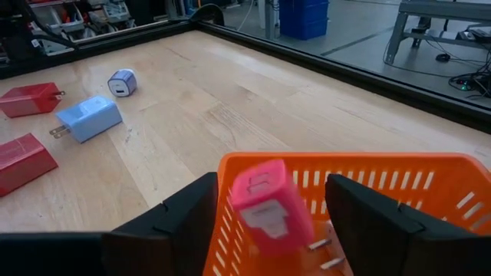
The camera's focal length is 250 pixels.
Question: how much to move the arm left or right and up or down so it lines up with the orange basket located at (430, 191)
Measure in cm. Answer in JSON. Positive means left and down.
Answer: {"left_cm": -10.8, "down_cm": 3.2}

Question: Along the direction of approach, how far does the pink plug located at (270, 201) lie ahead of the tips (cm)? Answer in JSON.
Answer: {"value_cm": 0.6}

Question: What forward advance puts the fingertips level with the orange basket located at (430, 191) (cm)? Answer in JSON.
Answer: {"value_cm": 4.3}

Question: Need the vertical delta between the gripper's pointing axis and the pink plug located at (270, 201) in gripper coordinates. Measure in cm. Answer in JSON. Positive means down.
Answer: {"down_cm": 1.4}

